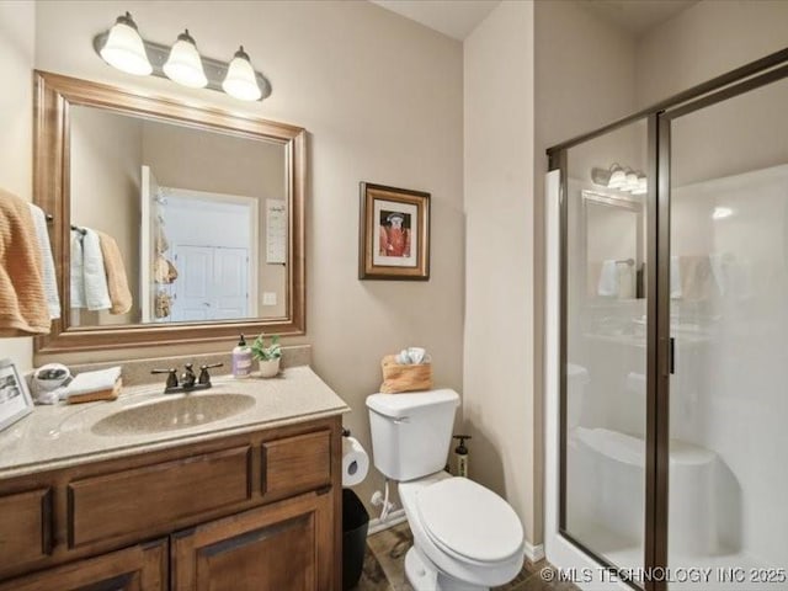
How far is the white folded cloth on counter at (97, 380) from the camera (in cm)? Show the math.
Endpoints: (67, 385), (120, 376)
Physical size ≈ 17.5 cm
Size in pixels = √((120 − 67)² + (385 − 376)²) = 54 px
Focal length ≈ 350 px
Depth = focal length × physical size / size in pixels = 350 × 17.5 / 54 = 113.4 cm
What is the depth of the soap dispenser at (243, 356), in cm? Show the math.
Endpoints: (242, 334), (242, 377)
Physical size ≈ 17.2 cm
Size in pixels = 377 − 334 = 43 px
Depth = focal length × physical size / size in pixels = 350 × 17.2 / 43 = 140.0 cm
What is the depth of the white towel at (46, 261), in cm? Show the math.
Endpoints: (35, 205), (56, 320)
Physical size ≈ 33.4 cm
Size in pixels = √((56 − 35)² + (320 − 205)²) = 117 px
Depth = focal length × physical size / size in pixels = 350 × 33.4 / 117 = 99.9 cm
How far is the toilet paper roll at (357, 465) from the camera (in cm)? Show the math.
Endpoints: (351, 436), (351, 487)
Physical size ≈ 18.3 cm
Size in pixels = 487 − 436 = 51 px
Depth = focal length × physical size / size in pixels = 350 × 18.3 / 51 = 125.6 cm
